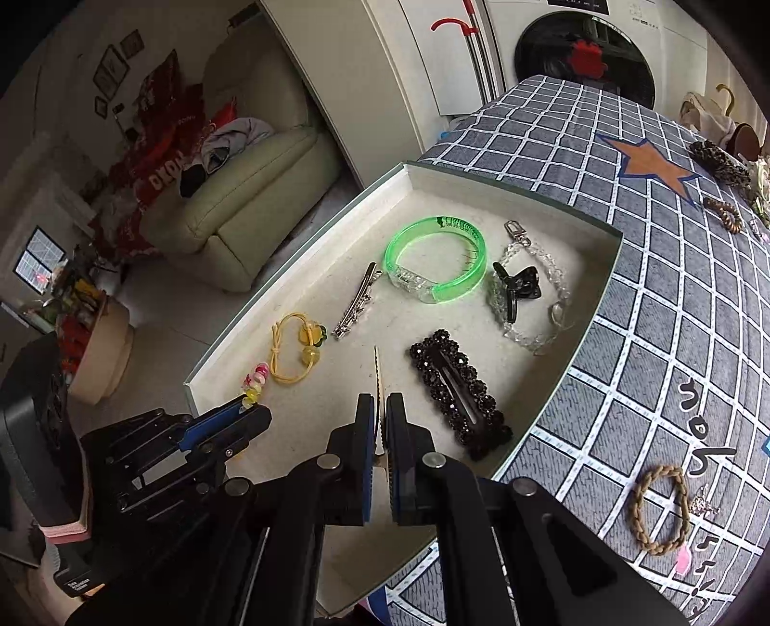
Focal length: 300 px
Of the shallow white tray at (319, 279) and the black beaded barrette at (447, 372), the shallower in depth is the black beaded barrette.
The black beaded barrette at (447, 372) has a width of 2.8 cm.
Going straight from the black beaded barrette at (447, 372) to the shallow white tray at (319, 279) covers 14.6 cm.
